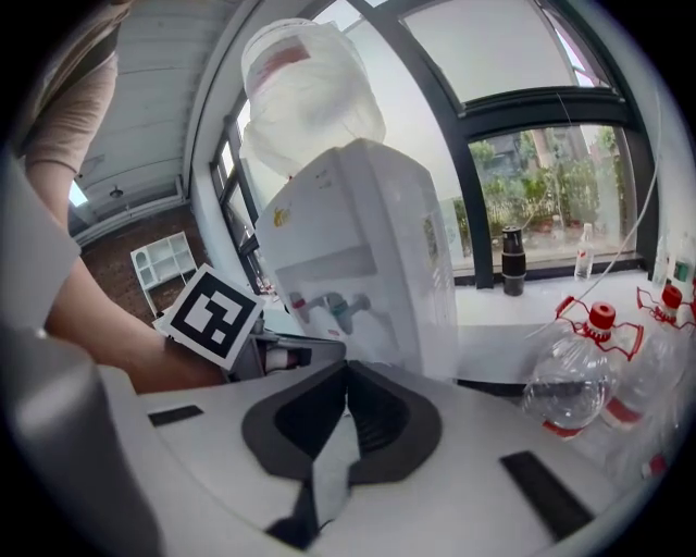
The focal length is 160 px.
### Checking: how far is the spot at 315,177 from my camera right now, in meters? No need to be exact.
0.15 meters

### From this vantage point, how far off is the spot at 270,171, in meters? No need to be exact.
1.20 meters

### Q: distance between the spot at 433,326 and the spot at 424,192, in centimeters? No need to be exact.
21 centimeters

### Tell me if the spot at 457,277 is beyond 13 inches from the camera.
yes

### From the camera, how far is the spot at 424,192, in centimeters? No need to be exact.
24 centimeters

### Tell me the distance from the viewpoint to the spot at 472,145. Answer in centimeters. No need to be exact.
46 centimeters

